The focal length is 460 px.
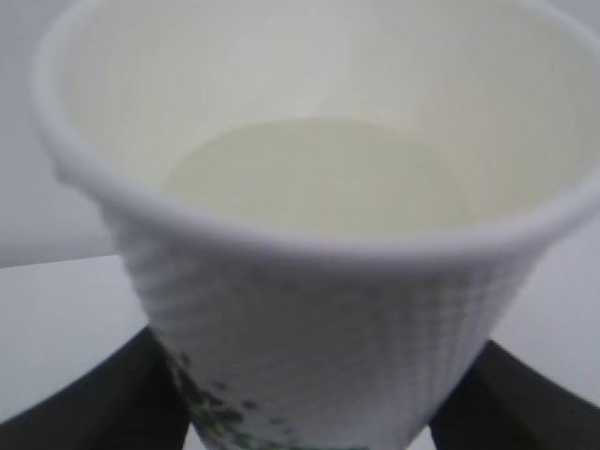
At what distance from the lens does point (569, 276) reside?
31.4 centimetres

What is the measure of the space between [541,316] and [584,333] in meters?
0.02

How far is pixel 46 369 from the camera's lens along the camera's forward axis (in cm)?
24.2

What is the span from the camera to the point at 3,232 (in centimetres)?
30.2

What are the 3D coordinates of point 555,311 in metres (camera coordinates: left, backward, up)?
(-0.158, -0.288, -0.063)

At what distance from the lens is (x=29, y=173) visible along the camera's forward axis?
28.1 centimetres

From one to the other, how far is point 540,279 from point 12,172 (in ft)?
1.12

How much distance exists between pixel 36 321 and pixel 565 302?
0.32 m

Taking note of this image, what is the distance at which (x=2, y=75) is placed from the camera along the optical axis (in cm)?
23.9

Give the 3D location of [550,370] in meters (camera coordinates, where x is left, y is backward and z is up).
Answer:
(-0.136, -0.254, -0.088)

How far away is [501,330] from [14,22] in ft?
1.01

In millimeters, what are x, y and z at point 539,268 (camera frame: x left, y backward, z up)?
(-164, -318, -40)

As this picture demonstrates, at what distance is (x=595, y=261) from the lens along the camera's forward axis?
328 mm

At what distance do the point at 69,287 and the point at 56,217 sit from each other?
0.157ft

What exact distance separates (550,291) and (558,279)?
14 mm

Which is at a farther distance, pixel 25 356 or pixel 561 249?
pixel 561 249

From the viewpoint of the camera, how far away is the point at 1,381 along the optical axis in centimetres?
23.5

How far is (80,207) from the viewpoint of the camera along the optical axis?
0.992 feet

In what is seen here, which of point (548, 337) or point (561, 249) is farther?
point (561, 249)

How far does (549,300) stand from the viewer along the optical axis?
0.970ft
